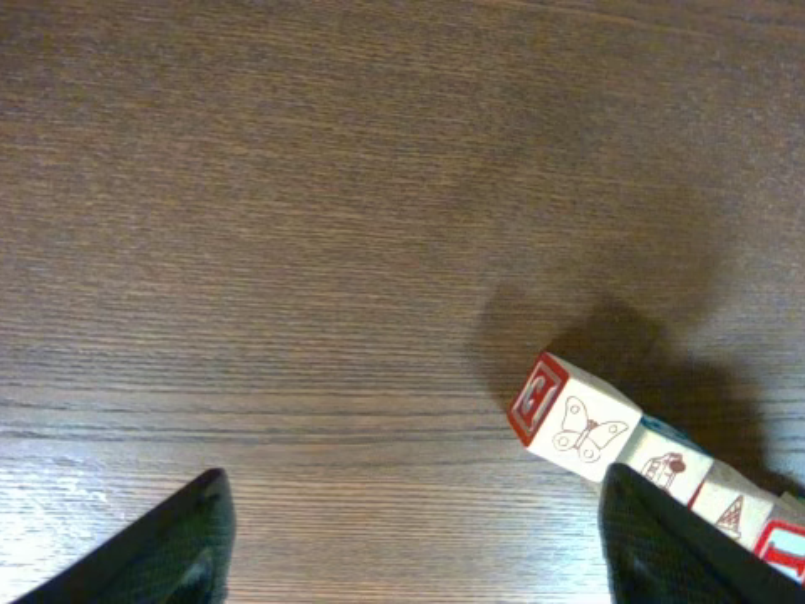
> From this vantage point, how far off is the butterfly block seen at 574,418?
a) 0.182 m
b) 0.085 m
a
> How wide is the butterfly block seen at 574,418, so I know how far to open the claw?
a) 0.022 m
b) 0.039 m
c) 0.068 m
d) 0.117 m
b
